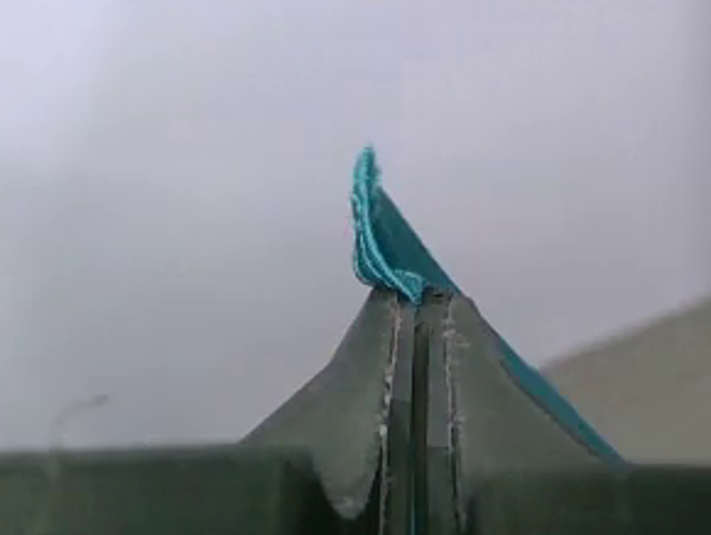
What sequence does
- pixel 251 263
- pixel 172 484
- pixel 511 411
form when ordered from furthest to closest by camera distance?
pixel 251 263
pixel 511 411
pixel 172 484

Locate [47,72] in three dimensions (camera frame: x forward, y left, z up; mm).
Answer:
(703, 220, 141)

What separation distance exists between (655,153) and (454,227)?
18.3cm

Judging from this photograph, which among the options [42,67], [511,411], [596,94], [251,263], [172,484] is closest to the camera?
[172,484]

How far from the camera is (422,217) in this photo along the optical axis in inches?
31.97

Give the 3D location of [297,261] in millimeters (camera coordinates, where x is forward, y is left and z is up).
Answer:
(827, 48, 7)

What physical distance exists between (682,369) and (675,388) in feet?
0.08

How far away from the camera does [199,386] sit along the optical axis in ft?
2.95

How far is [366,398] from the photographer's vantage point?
0.321ft

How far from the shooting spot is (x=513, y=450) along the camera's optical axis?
8.4 centimetres

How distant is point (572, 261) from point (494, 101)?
0.611 ft

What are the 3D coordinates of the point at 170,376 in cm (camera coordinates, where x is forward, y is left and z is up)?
(89.1, 16.4, -9.6)

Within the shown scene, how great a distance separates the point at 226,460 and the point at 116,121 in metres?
0.73

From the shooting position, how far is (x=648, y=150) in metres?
0.79

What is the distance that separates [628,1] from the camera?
709 mm

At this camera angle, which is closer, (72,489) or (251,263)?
(72,489)

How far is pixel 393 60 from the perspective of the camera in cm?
72.1

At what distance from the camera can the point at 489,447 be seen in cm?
8.4

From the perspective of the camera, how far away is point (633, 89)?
757 millimetres

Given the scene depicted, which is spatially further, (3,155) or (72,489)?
(3,155)

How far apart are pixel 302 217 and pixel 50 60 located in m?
0.23

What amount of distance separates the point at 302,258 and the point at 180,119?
164mm

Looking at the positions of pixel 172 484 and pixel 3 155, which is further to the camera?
pixel 3 155
